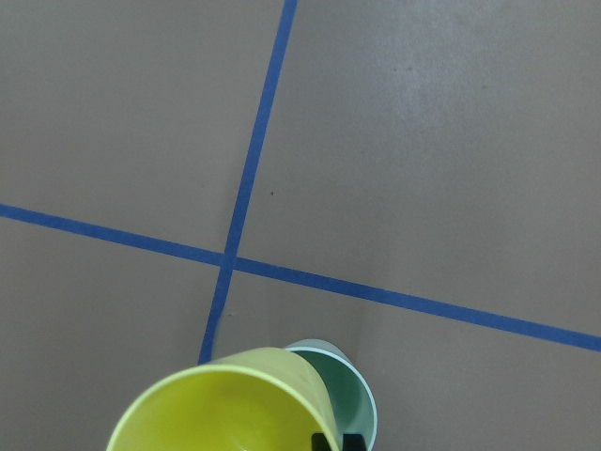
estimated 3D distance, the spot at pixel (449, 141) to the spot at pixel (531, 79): 74 mm.
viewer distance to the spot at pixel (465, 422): 305 mm.
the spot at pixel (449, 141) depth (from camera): 319 mm.
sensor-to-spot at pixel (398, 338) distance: 313 mm.
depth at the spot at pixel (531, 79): 316 mm.
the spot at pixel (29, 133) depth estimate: 350 mm.
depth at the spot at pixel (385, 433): 309 mm.
